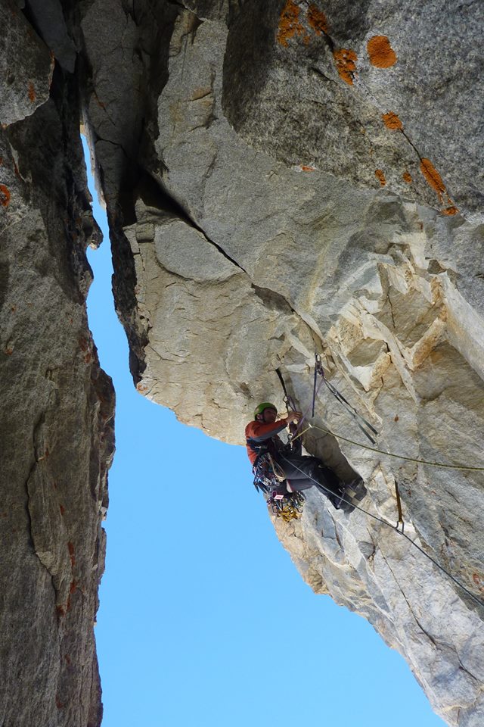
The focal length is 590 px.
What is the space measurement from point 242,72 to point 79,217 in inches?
142

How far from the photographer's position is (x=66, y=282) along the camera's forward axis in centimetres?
590

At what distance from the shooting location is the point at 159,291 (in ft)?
21.0

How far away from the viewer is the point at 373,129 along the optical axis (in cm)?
316

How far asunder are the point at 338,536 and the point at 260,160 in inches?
207

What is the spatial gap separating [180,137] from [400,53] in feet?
10.9

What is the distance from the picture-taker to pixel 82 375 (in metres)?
6.23

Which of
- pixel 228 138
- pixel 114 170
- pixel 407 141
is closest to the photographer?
pixel 407 141

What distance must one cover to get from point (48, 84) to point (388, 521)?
5.46 metres

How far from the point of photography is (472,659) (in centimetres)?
664

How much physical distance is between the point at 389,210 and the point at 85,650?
518 cm

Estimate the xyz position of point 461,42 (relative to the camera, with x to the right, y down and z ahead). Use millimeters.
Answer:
(905, -1322, 2422)

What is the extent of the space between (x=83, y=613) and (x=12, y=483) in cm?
191

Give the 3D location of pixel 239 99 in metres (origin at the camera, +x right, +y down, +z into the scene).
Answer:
(-0.02, -1.59, 3.56)

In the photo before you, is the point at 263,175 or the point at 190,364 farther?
the point at 190,364

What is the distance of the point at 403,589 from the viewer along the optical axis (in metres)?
6.99

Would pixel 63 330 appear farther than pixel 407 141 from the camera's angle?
Yes

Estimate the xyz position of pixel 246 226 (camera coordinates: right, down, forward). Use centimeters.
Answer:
(4, -134, 577)

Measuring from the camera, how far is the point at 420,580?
671cm

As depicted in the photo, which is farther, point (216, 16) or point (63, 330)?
point (63, 330)

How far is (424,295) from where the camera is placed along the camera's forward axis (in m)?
5.23

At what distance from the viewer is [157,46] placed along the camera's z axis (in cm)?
568

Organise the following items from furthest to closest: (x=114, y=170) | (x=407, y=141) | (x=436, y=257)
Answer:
1. (x=114, y=170)
2. (x=436, y=257)
3. (x=407, y=141)
